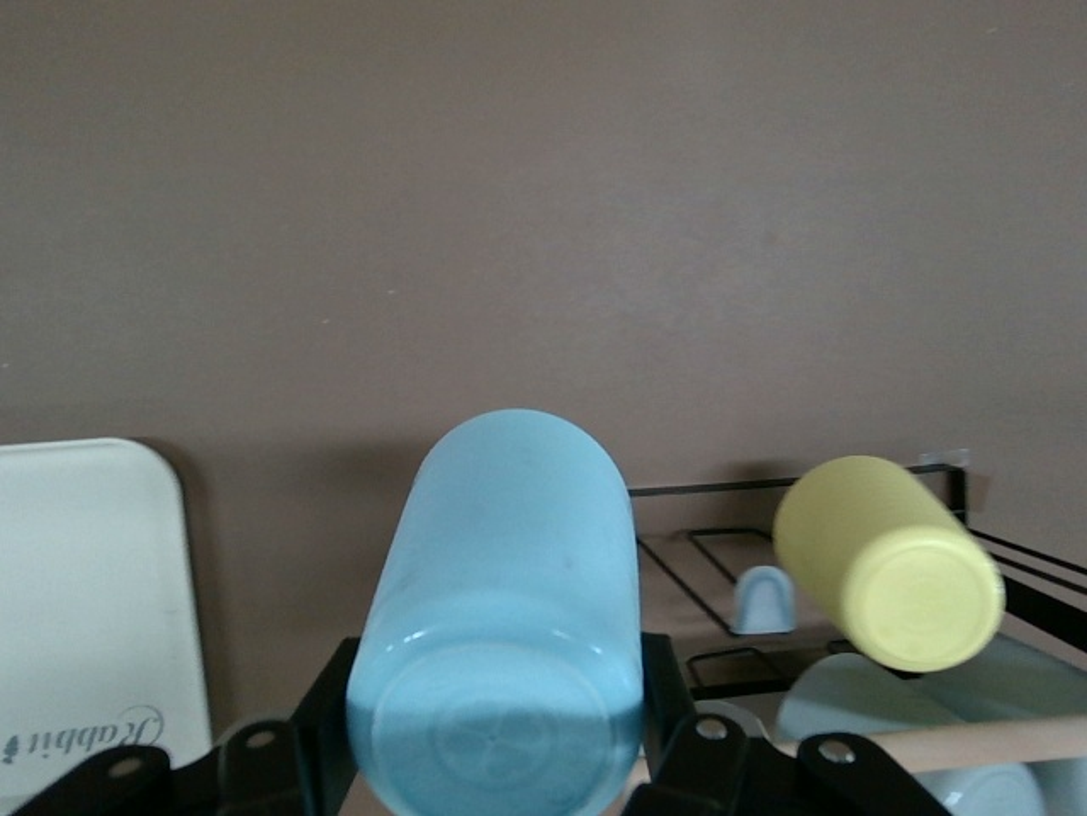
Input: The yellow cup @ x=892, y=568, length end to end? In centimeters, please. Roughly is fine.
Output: 10 centimeters
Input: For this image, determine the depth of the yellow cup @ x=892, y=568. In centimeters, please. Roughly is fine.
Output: 24 centimeters
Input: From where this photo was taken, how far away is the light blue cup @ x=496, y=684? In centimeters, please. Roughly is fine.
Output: 12 centimeters
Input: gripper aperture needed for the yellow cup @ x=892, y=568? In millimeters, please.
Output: 61 millimeters
